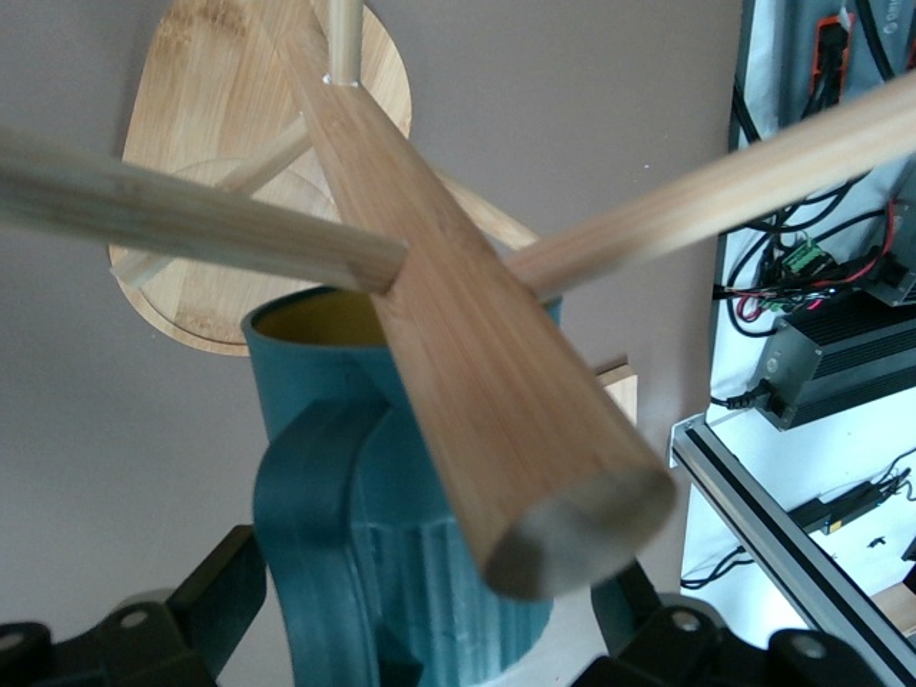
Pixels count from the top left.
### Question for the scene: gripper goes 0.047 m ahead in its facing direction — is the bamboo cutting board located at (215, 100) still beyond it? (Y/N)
Y

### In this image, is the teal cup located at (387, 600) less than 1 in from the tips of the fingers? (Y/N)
N

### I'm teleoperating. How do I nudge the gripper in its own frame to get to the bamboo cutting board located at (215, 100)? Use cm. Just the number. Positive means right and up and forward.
(-10.9, 17.3, 11.7)

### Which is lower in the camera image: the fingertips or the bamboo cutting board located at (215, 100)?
the fingertips

